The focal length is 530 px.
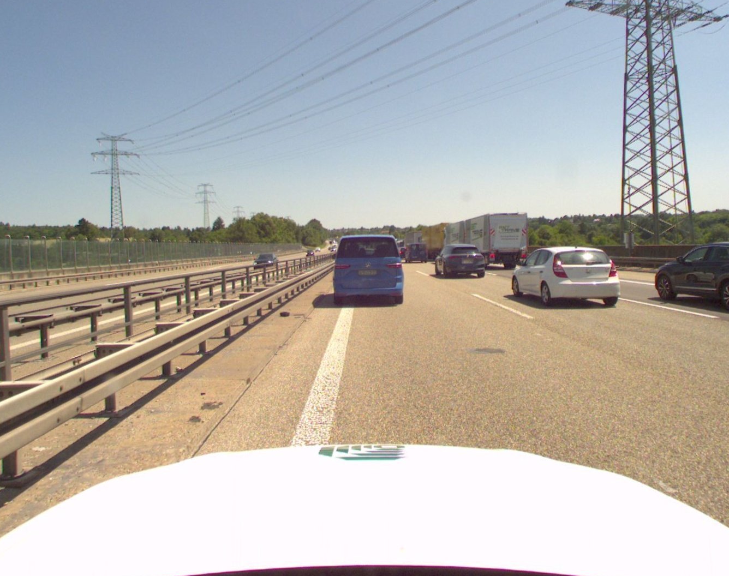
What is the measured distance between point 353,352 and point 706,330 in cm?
627

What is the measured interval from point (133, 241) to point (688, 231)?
70.2 metres

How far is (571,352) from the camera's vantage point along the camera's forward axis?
749cm

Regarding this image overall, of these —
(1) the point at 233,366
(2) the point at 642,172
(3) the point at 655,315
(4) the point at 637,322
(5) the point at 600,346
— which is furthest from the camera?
(2) the point at 642,172

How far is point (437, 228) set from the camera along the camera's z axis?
57956 mm

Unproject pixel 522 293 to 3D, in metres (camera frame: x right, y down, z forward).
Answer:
(4.66, 0.12, 15.79)

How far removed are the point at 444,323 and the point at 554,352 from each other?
317 centimetres

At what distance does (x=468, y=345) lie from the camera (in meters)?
8.16

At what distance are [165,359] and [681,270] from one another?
43.2ft

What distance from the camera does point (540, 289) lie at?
45.6 ft

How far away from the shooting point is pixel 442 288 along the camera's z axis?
19524mm

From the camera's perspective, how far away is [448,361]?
706cm

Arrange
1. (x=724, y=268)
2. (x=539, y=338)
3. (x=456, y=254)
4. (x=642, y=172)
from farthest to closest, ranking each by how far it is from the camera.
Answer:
1. (x=642, y=172)
2. (x=456, y=254)
3. (x=724, y=268)
4. (x=539, y=338)

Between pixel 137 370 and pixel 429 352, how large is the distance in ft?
14.1

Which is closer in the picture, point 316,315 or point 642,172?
point 316,315

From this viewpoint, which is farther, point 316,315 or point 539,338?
point 316,315

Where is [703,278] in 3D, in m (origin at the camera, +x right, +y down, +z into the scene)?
(8.14, -0.25, 12.90)

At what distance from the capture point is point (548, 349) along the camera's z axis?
773cm

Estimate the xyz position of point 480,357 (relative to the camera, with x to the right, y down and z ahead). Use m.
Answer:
(1.59, 0.91, 7.38)

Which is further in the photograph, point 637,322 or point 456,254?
point 456,254

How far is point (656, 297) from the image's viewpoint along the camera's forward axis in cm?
1517

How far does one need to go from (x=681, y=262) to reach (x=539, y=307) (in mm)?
4065

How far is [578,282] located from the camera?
12611 mm
